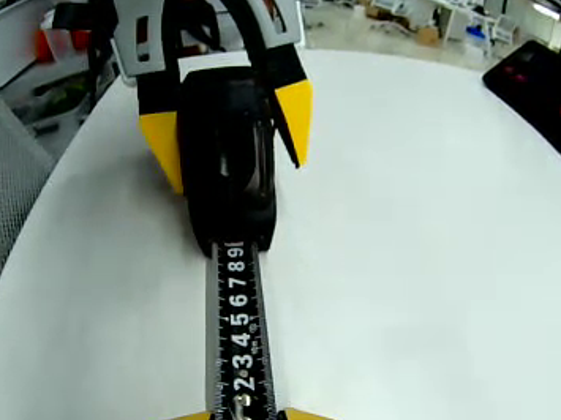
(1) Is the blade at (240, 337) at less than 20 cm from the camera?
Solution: Yes
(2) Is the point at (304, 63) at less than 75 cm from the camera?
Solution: Yes
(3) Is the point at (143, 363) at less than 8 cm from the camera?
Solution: No
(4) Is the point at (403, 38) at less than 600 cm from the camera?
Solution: Yes
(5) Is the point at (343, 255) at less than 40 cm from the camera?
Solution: Yes
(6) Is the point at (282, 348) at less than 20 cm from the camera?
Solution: Yes
